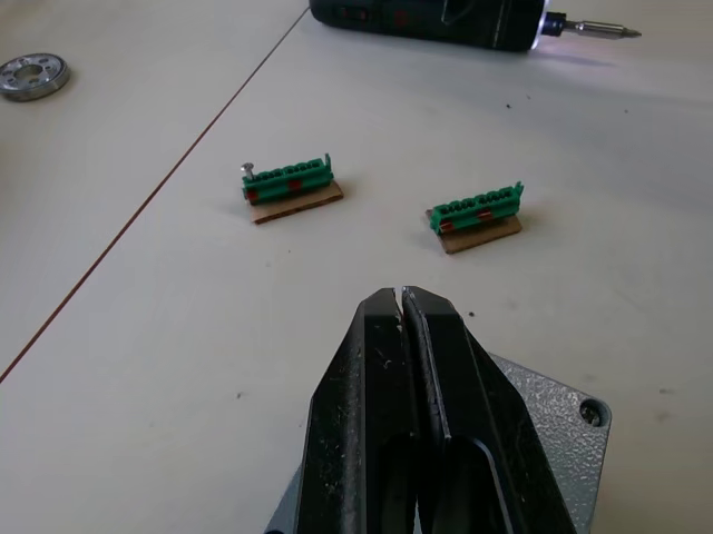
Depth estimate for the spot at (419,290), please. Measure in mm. 90
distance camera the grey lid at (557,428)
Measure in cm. 12.3
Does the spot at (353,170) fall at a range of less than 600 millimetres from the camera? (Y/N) Y
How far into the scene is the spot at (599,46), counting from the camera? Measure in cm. 32.4
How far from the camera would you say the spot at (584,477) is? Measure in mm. 116
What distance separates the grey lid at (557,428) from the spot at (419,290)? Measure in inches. 2.7
